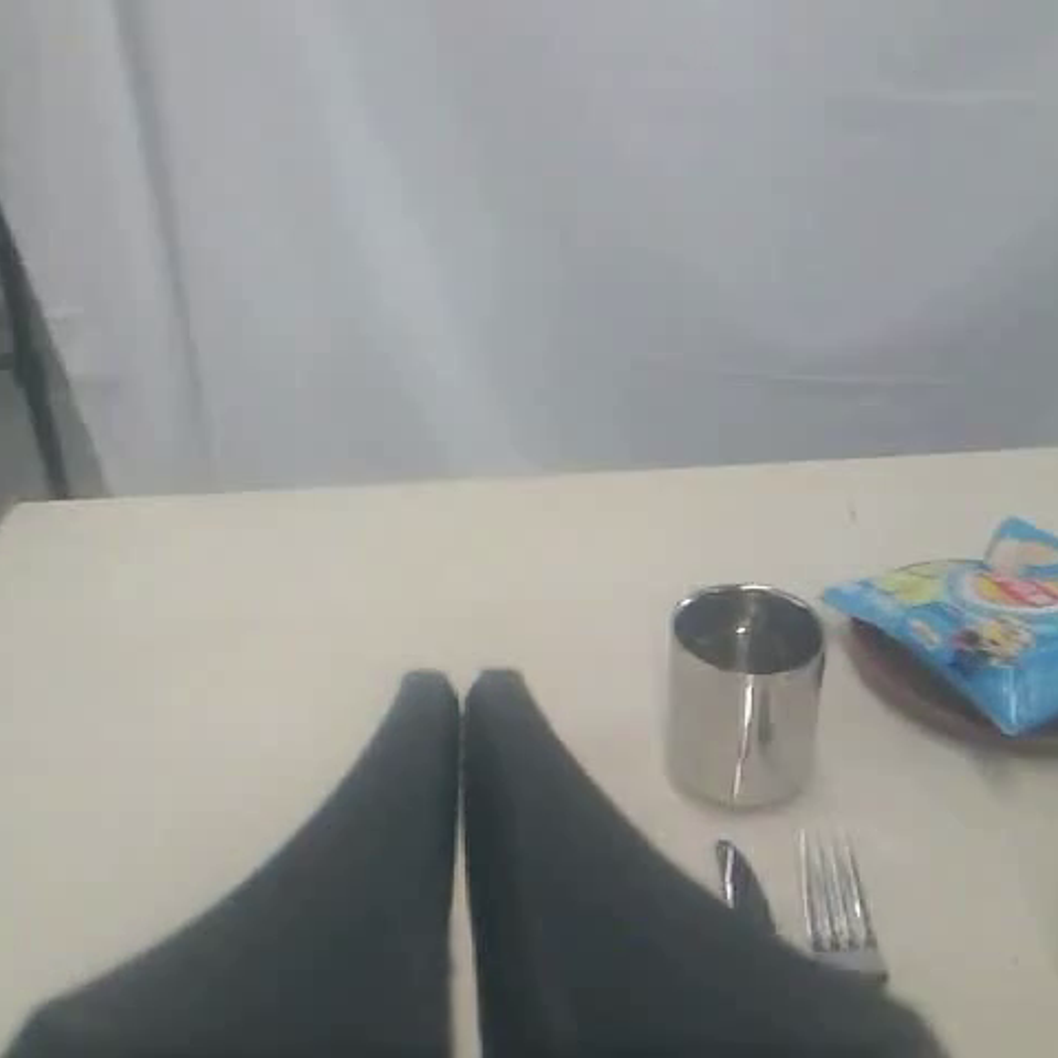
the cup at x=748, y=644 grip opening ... 0.063 meters
